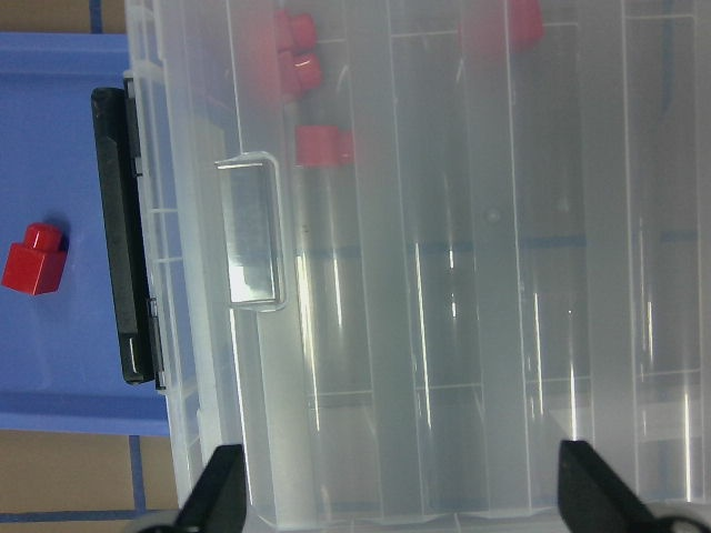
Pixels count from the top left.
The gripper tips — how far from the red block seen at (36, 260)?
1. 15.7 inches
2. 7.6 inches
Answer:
1
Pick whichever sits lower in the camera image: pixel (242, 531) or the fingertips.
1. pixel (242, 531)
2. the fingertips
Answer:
1
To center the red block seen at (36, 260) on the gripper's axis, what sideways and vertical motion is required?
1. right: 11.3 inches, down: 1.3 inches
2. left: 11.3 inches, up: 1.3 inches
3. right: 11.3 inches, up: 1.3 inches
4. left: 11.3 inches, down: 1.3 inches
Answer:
2
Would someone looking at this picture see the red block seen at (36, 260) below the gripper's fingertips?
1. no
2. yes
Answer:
1
